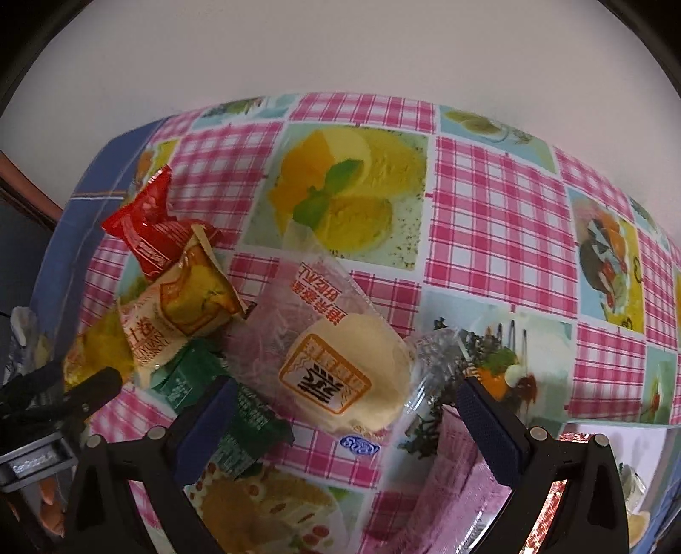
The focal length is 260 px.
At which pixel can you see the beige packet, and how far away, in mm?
[178,315], 121 mm

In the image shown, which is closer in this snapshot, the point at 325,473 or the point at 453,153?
the point at 325,473

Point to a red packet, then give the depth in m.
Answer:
(149, 230), 0.124 m

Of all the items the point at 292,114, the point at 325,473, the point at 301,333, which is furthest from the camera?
the point at 292,114

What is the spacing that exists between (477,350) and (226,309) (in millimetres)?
142

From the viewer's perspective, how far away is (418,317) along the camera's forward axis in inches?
5.63

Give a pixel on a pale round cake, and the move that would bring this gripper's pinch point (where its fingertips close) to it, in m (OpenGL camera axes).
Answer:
[340, 375], offset (-0.003, 0.010, 0.038)

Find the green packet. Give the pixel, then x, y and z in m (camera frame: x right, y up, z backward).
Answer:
[242,413], at (-0.050, -0.055, -0.113)

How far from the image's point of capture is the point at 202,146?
0.19m

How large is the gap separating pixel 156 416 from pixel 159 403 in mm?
11

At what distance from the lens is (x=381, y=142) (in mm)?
169

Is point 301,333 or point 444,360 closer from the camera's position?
point 301,333

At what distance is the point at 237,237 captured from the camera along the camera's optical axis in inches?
6.57

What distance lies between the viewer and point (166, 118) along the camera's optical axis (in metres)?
0.24

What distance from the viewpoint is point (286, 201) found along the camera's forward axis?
16.8 cm

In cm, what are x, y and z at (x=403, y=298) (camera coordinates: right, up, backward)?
(3.3, 0.1, -14.6)

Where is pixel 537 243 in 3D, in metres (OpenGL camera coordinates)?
(0.135, 0.039, -0.145)

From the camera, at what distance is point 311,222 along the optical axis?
0.533 feet

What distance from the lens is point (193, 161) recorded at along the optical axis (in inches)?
7.45

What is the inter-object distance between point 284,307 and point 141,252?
112 mm

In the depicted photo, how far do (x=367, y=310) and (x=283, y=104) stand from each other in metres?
0.22
